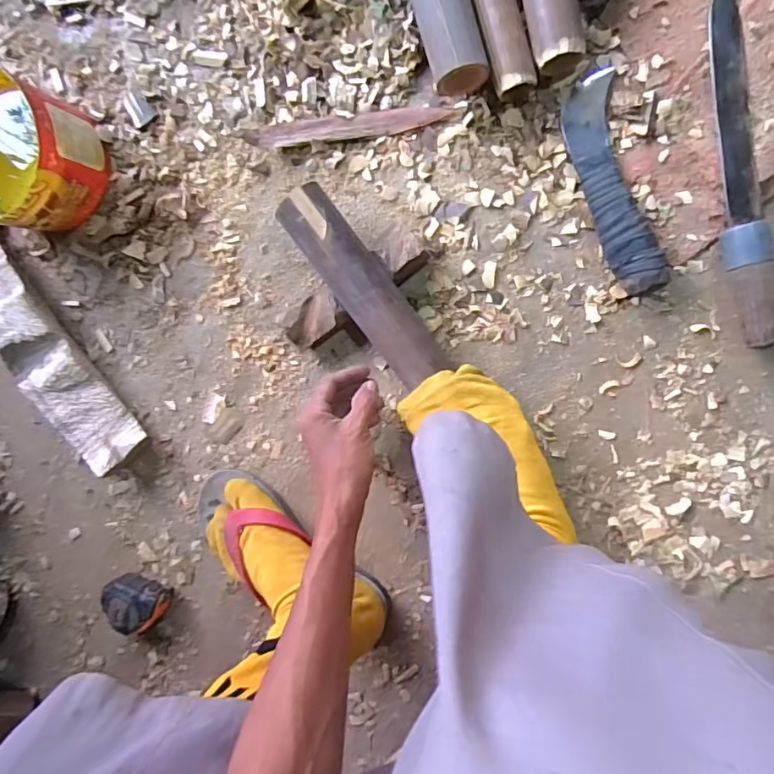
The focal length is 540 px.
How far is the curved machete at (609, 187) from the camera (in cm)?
49.7
